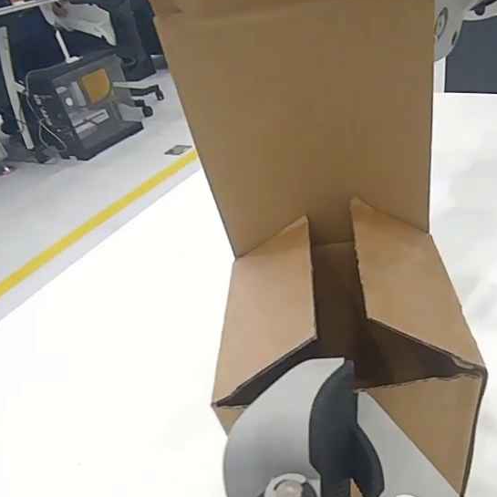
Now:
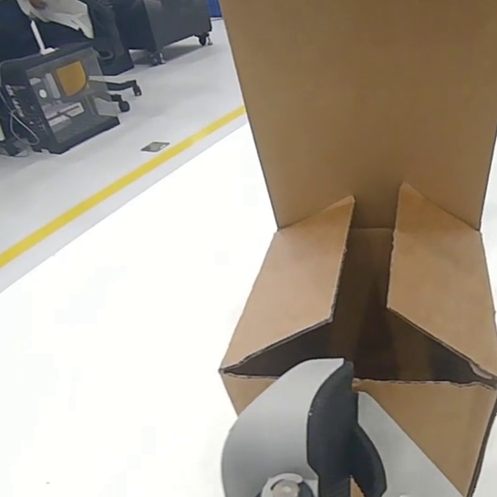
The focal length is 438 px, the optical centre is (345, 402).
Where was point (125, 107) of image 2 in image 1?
[148, 112]
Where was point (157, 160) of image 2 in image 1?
[179, 164]
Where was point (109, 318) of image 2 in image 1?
[131, 317]
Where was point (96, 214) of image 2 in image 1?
[122, 218]
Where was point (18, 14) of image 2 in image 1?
[43, 24]
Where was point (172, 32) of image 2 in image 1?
hidden
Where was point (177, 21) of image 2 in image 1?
hidden
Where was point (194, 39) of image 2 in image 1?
hidden
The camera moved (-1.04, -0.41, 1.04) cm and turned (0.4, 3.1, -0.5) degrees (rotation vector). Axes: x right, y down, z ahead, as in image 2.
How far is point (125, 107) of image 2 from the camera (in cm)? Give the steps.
Match in image 1: (148, 112)
Lens distortion: too large to triangulate
Depth ≈ 266.4 cm
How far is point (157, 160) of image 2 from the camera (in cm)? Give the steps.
Match in image 1: (179, 164)
Lens distortion: too large to triangulate
Depth ≈ 212.0 cm
